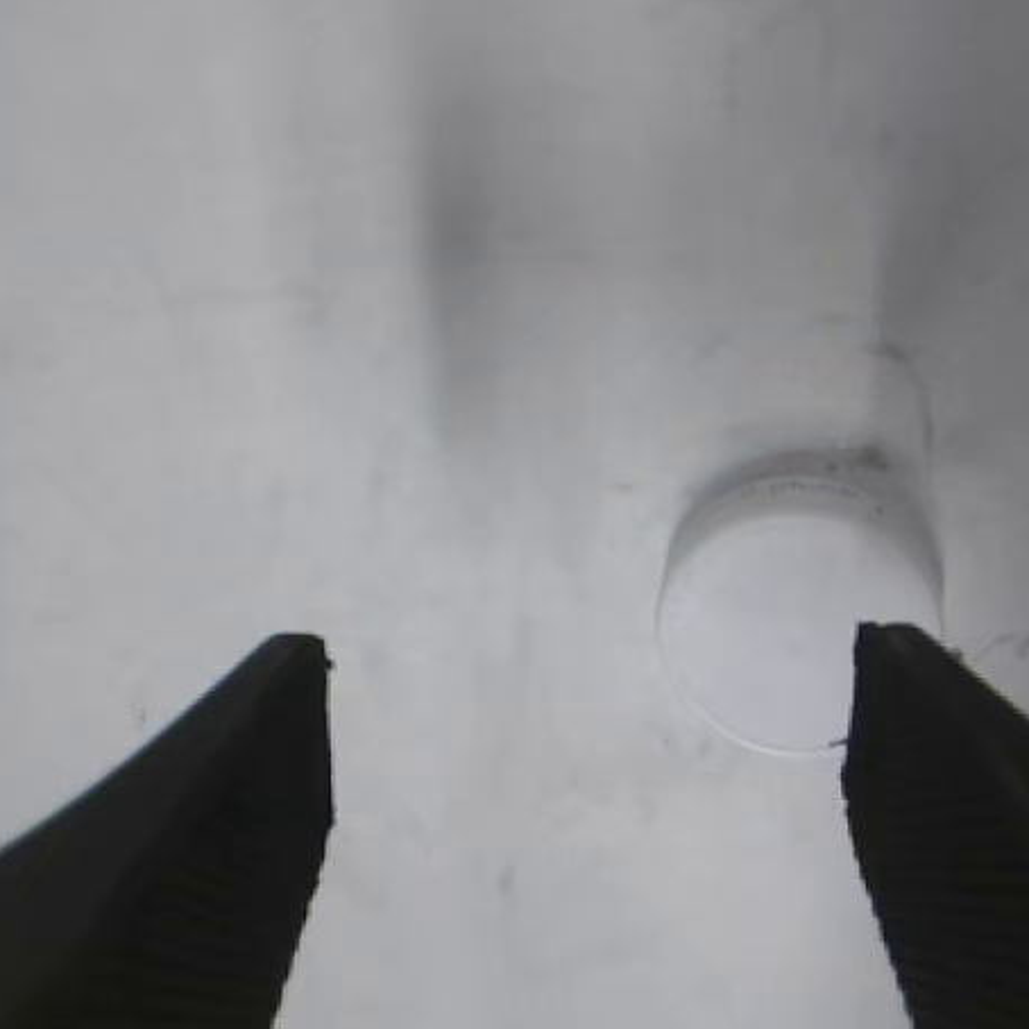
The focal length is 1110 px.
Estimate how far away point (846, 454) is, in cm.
15.1
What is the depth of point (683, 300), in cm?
14.7
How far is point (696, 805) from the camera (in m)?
0.174
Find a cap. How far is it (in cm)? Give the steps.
Pixel: (798, 610)
Opposite edges: (690, 709), (900, 474)
Apparent size = sqrt((900 - 690)^2 + (709 - 474)^2) = 315 px
Real size: about 4.5 cm
Distance from the camera = focal length * real size / apparent size = 1110 * 4.5 / 315 = 15.9 cm
